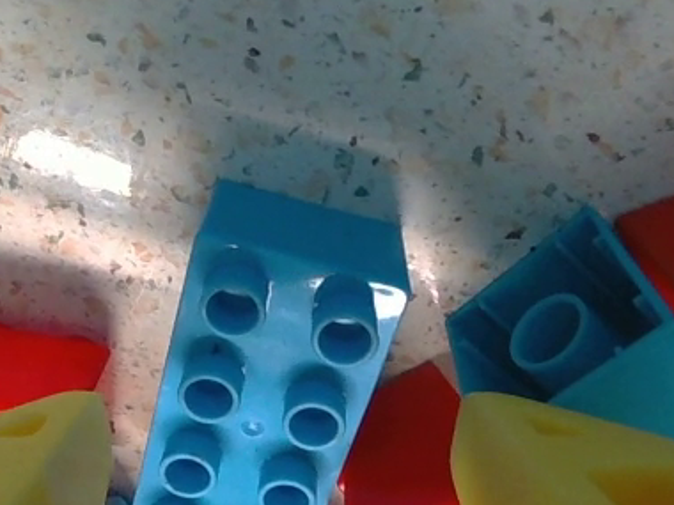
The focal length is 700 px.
1. To get my fingers lined up with the light blue brick @ [275, 410], which way and how far do I move sideways?
It comes to 0.001 metres to the left.
2. What's the distance to the light blue brick @ [275, 410] from the camera position?
About 0.106 metres from the camera.
